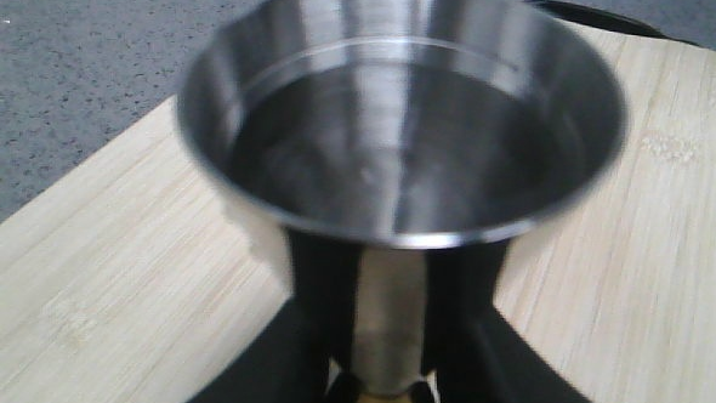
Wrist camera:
the jigger located at [392, 129] alignment move from the gripper's centerline ... 1 millimetre to the right and 42 millimetres up
